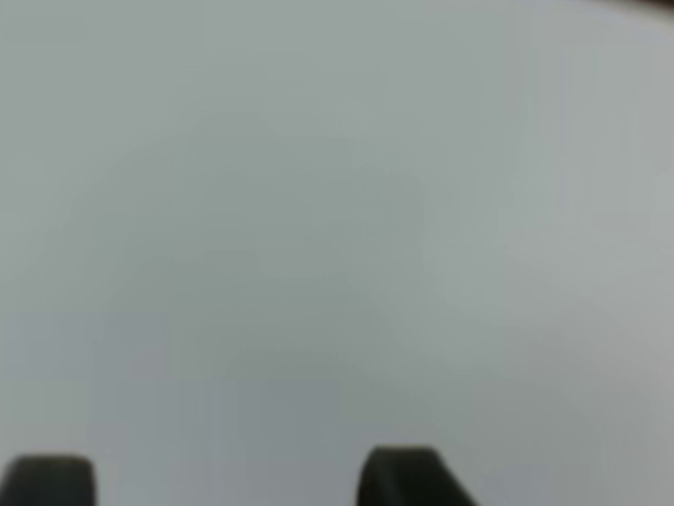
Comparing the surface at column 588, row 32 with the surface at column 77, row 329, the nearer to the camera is the surface at column 77, row 329.
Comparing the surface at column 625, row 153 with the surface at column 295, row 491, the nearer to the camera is the surface at column 295, row 491.
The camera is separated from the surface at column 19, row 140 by fifty-five centimetres.
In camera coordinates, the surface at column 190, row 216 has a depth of fifty-three centimetres.
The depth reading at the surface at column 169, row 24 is sixty centimetres.
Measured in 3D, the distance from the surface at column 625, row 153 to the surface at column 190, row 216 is sixteen centimetres.
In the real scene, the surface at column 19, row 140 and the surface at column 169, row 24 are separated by nine centimetres, point to point.
